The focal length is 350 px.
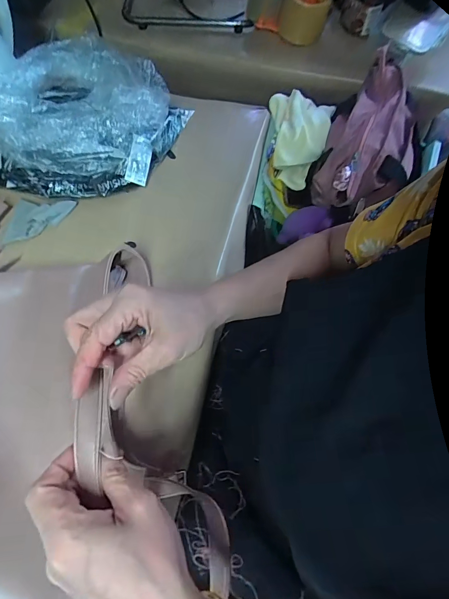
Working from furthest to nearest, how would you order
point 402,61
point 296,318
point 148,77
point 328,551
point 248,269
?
1. point 402,61
2. point 148,77
3. point 248,269
4. point 296,318
5. point 328,551

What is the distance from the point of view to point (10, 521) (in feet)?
1.147

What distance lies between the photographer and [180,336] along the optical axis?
0.277m

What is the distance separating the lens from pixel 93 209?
54.4 centimetres

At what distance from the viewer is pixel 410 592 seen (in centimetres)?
19.6

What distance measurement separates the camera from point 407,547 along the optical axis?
0.206m

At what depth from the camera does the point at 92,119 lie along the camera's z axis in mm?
473

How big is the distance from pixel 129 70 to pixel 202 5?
1.282 feet

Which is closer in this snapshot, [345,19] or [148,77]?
[148,77]

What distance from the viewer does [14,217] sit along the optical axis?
0.534 meters

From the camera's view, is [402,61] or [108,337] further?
[402,61]

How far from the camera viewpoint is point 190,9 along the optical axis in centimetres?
77.2

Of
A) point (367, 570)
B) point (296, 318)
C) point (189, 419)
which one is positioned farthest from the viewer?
point (189, 419)

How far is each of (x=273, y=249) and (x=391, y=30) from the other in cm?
44.9

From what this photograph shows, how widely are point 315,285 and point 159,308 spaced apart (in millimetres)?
152

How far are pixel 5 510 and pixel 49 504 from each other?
0.610 feet

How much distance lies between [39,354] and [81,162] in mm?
275

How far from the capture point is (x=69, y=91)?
1.947ft

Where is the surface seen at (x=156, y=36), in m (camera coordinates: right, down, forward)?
(-0.144, -0.559, 0.749)

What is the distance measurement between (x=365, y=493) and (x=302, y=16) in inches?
32.88

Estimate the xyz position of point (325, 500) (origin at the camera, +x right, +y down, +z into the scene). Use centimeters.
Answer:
(7.5, 14.9, 26.1)

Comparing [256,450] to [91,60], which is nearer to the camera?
[256,450]

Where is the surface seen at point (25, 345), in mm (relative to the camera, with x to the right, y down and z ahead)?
(-237, 55, 419)
